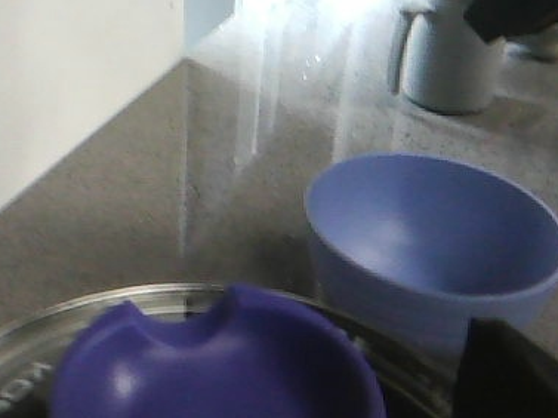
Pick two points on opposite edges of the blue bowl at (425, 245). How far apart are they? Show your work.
True size ~ 14.4 cm
Opposite edges: (307, 193), (545, 301)
Apparent size = sqrt((545 - 307)**2 + (301 - 193)**2) = 261 px
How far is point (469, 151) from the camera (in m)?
0.64
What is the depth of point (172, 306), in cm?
21.4
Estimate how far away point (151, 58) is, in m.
0.71
